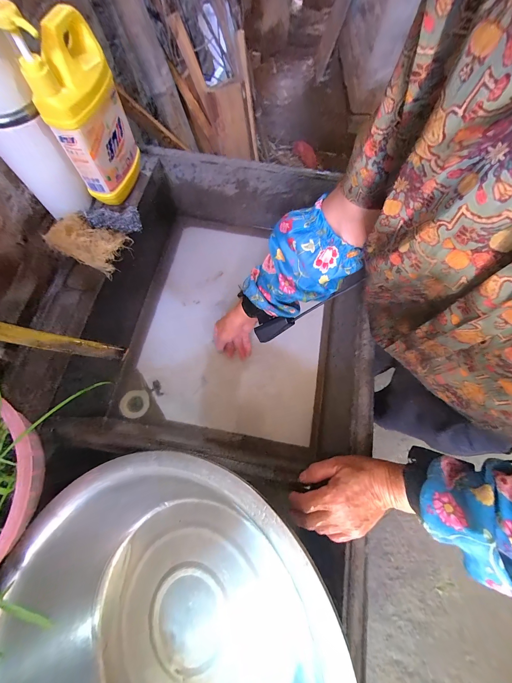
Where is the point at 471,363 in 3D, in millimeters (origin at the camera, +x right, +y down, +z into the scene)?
(162, 17, 194)

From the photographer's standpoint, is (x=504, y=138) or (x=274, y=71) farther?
(x=274, y=71)

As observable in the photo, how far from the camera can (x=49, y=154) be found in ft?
1.36

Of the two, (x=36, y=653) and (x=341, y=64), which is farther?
(x=341, y=64)

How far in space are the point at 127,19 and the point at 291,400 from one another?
100.2 cm

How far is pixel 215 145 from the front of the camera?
0.88m

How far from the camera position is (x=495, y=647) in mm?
854

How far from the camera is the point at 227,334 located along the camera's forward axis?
499 mm

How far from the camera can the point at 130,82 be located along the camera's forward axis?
0.76 meters

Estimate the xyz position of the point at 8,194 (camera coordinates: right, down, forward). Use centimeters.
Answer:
(-44.9, -26.6, 46.9)

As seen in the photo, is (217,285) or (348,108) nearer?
(217,285)

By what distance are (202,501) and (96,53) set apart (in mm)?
682

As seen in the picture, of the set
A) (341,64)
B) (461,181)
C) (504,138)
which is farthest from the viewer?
(341,64)

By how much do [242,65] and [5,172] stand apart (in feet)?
2.44

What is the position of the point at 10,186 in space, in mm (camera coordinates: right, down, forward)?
(-447, -283, 471)

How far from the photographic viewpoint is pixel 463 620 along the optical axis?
2.866ft

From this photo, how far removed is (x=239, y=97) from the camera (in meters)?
0.83

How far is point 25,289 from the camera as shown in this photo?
51.8cm

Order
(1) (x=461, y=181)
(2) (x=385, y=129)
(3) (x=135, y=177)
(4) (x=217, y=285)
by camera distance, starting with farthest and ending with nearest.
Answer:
(4) (x=217, y=285), (3) (x=135, y=177), (2) (x=385, y=129), (1) (x=461, y=181)

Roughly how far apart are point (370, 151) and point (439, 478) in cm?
31.9

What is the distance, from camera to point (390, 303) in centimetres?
28.4

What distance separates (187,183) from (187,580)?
76.0 centimetres

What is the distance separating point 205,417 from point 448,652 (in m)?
1.19
